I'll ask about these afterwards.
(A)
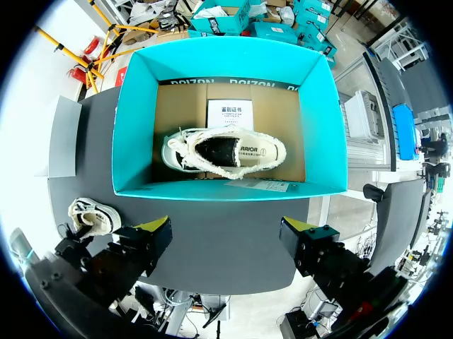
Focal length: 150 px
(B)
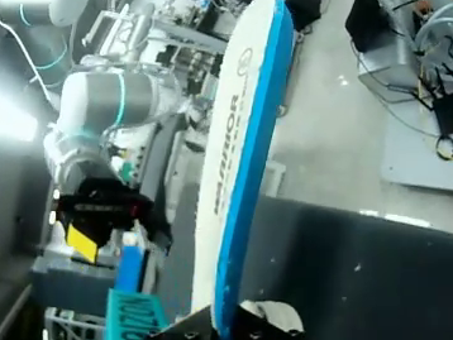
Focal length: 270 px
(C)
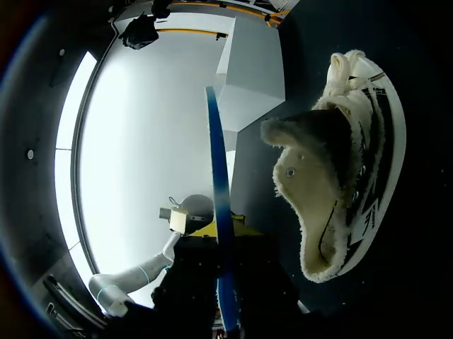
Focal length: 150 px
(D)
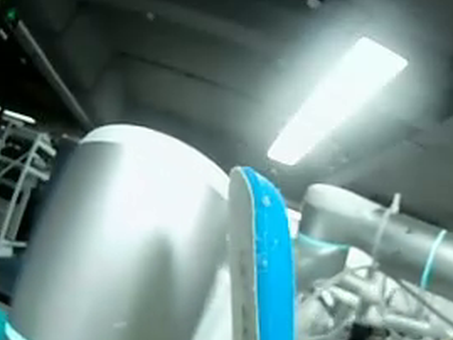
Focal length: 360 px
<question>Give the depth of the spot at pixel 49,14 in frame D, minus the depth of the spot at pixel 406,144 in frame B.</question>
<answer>1.976 m.</answer>
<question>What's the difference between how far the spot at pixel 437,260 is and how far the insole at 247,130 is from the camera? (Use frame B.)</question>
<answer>0.051 m.</answer>
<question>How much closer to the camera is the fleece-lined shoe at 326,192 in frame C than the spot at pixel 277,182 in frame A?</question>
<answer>0.185 m.</answer>
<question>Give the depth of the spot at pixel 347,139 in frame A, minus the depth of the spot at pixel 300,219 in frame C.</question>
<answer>0.811 m.</answer>
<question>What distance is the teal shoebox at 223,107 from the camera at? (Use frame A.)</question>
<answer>0.348 m.</answer>
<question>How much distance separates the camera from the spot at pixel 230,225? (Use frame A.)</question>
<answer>0.350 m.</answer>
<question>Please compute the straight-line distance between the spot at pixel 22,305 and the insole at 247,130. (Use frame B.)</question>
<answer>5.432 m.</answer>
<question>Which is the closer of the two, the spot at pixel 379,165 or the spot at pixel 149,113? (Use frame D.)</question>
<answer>The spot at pixel 379,165.</answer>
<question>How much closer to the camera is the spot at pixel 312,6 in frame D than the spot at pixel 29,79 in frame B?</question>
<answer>0.681 m.</answer>
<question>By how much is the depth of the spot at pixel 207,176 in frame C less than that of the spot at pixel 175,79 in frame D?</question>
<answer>2.275 m.</answer>
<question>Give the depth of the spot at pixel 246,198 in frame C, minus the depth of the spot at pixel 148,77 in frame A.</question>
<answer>0.219 m.</answer>
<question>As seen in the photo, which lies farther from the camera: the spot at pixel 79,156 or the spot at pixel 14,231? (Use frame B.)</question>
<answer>The spot at pixel 14,231.</answer>
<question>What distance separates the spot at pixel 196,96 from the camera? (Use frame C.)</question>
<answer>1.414 m.</answer>
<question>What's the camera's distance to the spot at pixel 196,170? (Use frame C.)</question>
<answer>1.496 m.</answer>
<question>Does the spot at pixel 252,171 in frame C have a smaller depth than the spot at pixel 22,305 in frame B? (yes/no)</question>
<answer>Yes.</answer>
